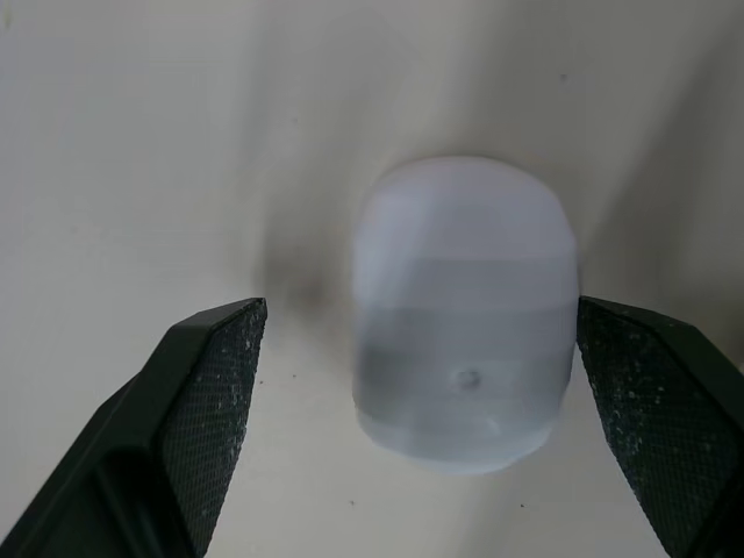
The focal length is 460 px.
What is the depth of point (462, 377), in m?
0.081
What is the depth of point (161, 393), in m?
0.061
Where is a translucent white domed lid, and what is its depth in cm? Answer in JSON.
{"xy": [465, 290], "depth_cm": 8.0}
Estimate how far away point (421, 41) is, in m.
0.089
